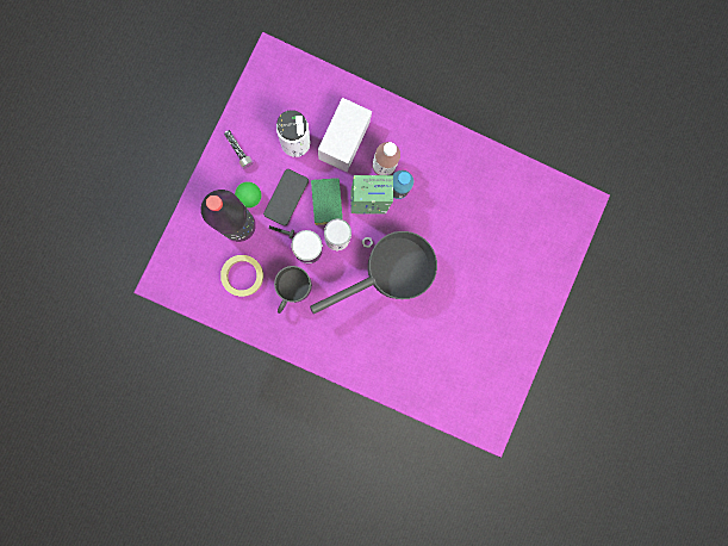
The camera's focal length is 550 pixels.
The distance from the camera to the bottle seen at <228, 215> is 1.17 m.
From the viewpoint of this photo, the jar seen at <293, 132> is 1.30 m away.
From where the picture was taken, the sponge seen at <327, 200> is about 1.41 m away.
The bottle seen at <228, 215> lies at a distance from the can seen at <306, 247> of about 0.23 m.
